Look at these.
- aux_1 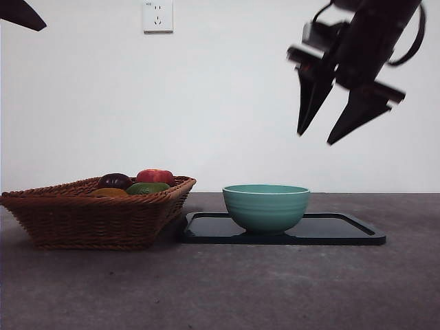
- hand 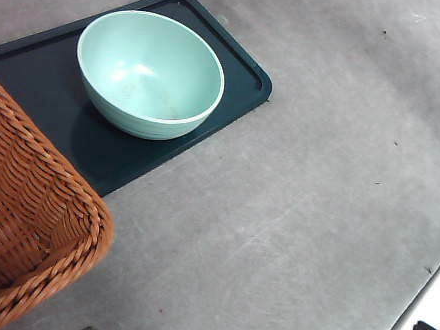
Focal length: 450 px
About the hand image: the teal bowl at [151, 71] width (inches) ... 4.8
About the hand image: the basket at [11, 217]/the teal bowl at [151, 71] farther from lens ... teal bowl
